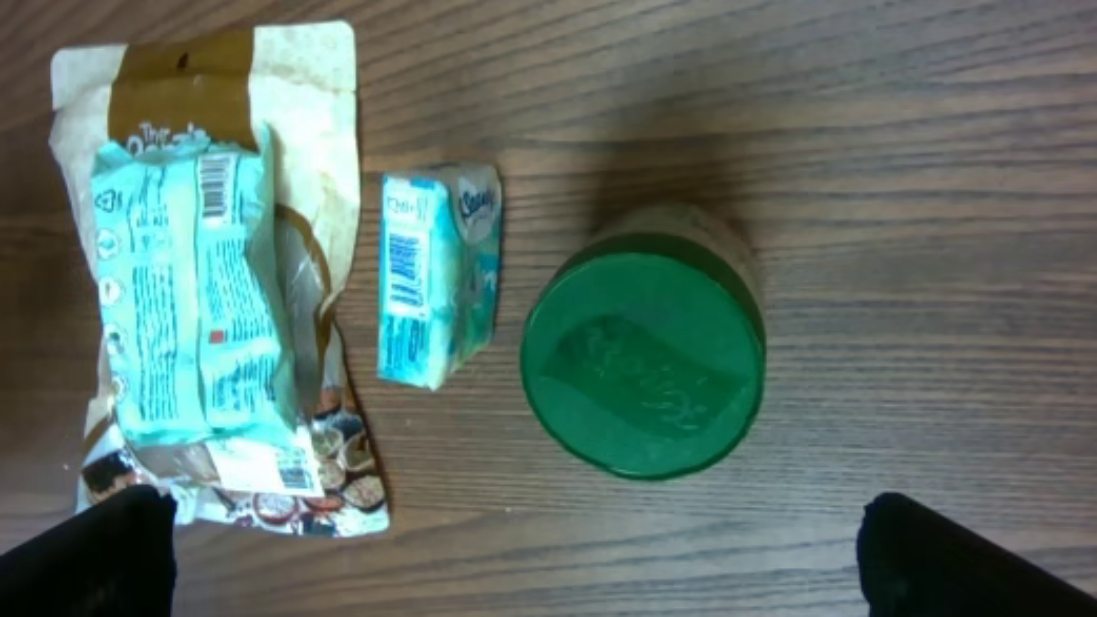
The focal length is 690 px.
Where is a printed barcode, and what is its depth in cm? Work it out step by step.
Location: (217, 163)
Endpoints: (216, 154), (216, 222)
Size in pixels = 222 - 154 = 68 px
Physical size ≈ 2.7 cm
Depth = focal length × physical size / size in pixels = 690 × 2.7 / 68 = 27.4 cm
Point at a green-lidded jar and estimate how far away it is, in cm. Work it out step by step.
Location: (645, 327)
Endpoints: (523, 371), (762, 320)
Size in pixels = √((762 - 523)² + (371 - 320)²) = 244 px
Physical size ≈ 6.5 cm
Depth = focal length × physical size / size in pixels = 690 × 6.5 / 244 = 18.4 cm
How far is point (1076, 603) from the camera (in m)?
0.064
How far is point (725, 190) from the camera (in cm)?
24.4
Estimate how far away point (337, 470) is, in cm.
30.0
